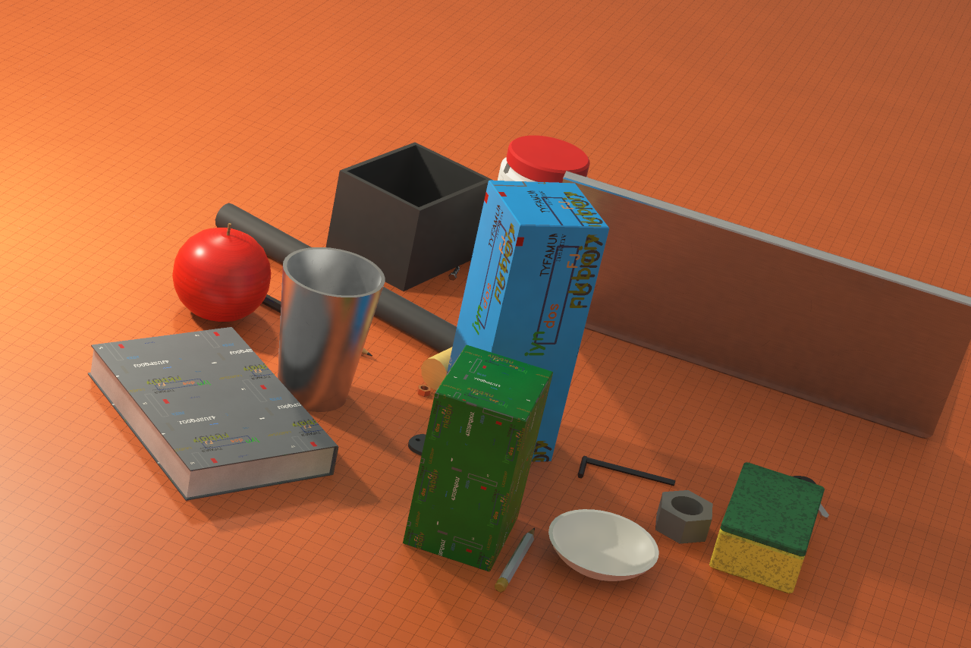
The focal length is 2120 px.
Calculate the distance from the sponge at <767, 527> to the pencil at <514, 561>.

The actual distance between the sponge at <767, 527> and the pencil at <514, 561> is close to 0.6ft.

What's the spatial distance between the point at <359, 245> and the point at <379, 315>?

The segment joining the point at <359, 245> and the point at <379, 315> has a length of 0.3ft.

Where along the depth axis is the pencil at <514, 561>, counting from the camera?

In camera coordinates, the pencil at <514, 561> has a depth of 4.9ft.

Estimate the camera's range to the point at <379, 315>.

From the lens, the point at <379, 315> is about 5.8ft away.

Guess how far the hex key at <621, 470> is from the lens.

Relative to the camera, the hex key at <621, 470> sits at a depth of 5.4ft.

